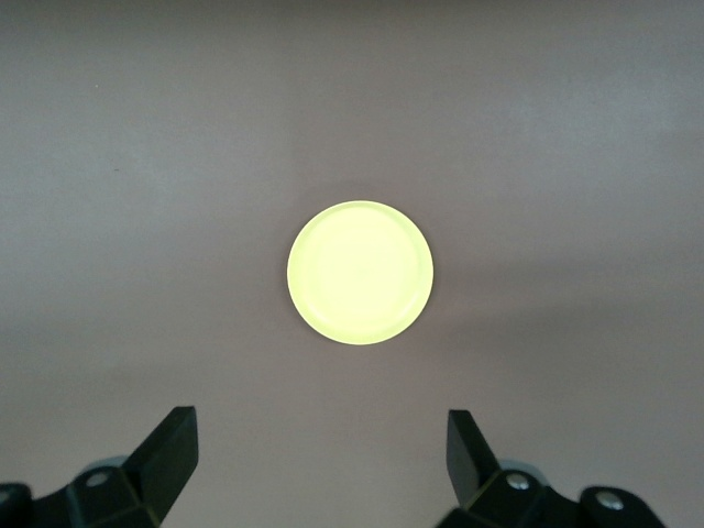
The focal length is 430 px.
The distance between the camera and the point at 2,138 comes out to 20.6 inches.
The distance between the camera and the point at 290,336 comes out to 22.2 inches.
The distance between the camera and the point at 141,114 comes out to 20.6 inches.
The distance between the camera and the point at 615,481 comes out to 23.6 inches.
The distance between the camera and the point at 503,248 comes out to 21.8 inches.
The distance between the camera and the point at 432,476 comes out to 23.4 inches.
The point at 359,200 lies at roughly 21.0 inches from the camera.
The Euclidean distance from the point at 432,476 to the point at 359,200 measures 15.6 inches.
